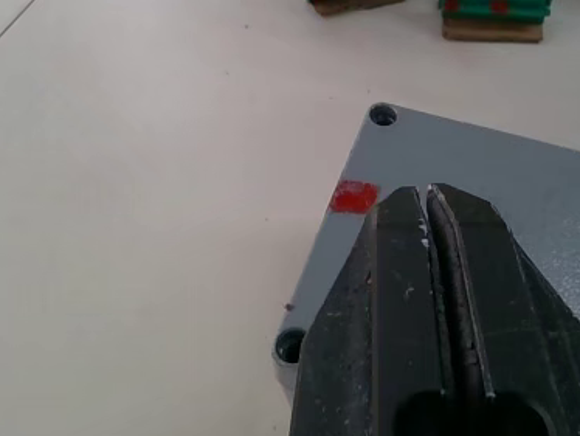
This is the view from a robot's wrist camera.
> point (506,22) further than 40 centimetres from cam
No
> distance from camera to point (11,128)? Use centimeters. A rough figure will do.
23
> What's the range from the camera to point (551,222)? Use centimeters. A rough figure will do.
13
